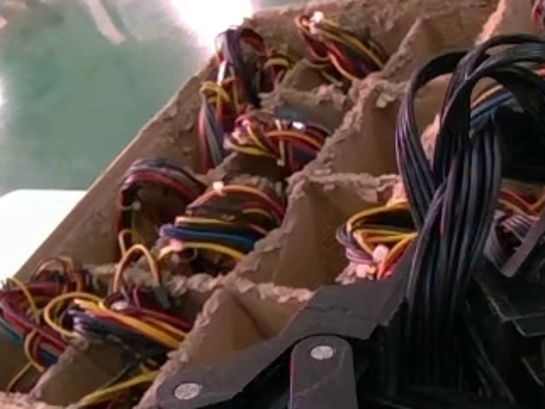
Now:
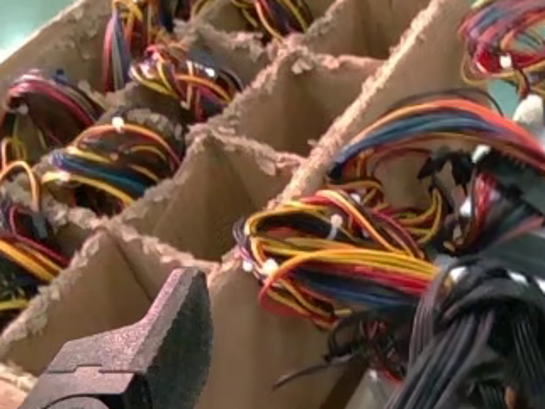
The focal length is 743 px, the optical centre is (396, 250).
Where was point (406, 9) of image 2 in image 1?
[477, 22]
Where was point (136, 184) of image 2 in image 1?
[245, 238]
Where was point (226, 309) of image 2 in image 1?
hidden
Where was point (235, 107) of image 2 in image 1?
[327, 150]
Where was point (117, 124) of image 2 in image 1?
[218, 187]
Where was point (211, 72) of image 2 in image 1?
[299, 125]
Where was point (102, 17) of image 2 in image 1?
[194, 110]
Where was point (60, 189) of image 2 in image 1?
[177, 265]
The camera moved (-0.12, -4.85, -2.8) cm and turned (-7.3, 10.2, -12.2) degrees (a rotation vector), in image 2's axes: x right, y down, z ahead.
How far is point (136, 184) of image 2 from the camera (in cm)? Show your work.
In image 1: (245, 238)
Lens distortion: small
Corrected for the turn = (245, 238) rotated by (7.3, -10.2, 12.2) degrees = (115, 91)
Disparity in y = 91 − 184 = -93 px
Pixels from centre = 91 − 250 = -159 px
Depth = (focal length × move down − pixels from centre × move ahead) / disparity = (743 × (-4.85) − (-159) × (-2.8)) / (-93) = (-3603.55 − 445.2) / (-93) = -4048.75 / (-93) = 43.5 cm
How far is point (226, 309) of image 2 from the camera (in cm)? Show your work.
In image 1: hidden, so can't triangulate
Estimated depth ≈ 36.2 cm
